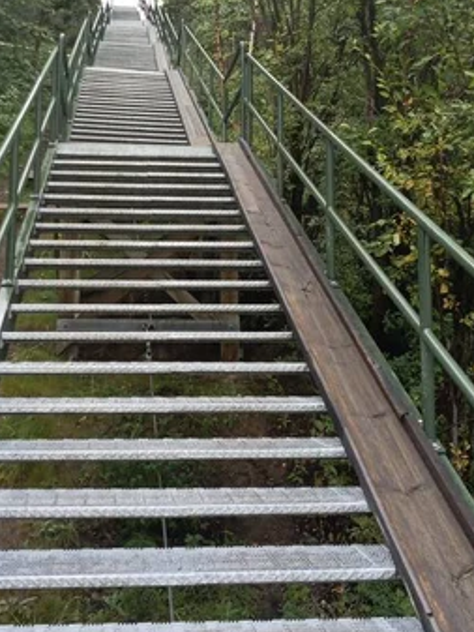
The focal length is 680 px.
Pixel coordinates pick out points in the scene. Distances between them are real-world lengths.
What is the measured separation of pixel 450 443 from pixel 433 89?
8.83 feet

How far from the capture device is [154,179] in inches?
228

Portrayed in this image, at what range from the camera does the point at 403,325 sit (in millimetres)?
7147

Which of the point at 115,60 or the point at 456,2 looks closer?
the point at 456,2

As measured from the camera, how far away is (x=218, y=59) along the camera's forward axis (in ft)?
39.9

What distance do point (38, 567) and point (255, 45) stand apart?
679 centimetres

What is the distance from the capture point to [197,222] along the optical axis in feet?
16.7

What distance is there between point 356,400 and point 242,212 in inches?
89.5

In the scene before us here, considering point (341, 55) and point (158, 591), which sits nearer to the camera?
point (158, 591)

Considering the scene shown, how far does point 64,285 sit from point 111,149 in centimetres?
279

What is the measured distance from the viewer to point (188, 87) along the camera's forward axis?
10835mm

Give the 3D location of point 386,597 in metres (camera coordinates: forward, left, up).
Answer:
(4.18, -0.83, -1.56)

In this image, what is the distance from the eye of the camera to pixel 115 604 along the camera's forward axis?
392cm

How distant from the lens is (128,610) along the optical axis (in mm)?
3937

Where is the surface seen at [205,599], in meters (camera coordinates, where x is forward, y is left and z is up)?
(4.18, 0.20, -1.61)

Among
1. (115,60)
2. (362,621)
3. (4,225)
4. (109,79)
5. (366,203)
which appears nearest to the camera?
(362,621)

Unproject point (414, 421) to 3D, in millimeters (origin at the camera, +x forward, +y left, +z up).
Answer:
(2944, -726, -417)

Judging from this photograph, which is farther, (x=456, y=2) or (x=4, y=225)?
(x=456, y=2)

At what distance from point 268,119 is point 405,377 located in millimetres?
3525

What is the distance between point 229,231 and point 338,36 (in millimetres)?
3336

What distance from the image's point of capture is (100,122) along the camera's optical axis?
25.6ft

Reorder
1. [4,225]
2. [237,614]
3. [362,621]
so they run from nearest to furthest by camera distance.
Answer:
[362,621] → [4,225] → [237,614]

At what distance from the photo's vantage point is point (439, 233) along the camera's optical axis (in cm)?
262
